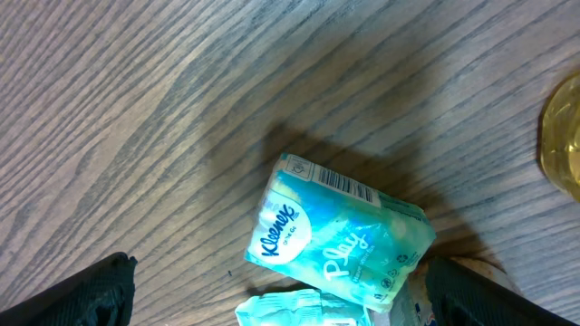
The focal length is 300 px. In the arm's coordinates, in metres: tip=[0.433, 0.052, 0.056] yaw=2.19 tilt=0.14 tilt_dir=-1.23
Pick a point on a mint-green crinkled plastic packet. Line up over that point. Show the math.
Mint-green crinkled plastic packet: at (341, 236)
Going straight down, the gripper lands at: (298, 212)
Offset right in the image: about 0.019 m
Offset up in the image: about -0.010 m
Image right, in the arm's axes = (cos(yaw), sin(yaw)) = (cos(2.19), sin(2.19)) = (-0.580, 0.814)
Image up, in the arm's axes = (-sin(yaw), cos(yaw)) = (-0.814, -0.580)
Move = offset right * image right + offset up * image up = 0.019 * (-0.580, 0.814) + (-0.010) * (-0.814, -0.580) = (-0.003, 0.021) m
New position = tip + move = (0.433, 0.052) + (-0.003, 0.021) = (0.430, 0.073) m
Distance to move = sqrt((-0.003)^2 + 0.021^2) = 0.021 m
Lined up already (within 0.02 m)? 0.021 >= 0.02, so no
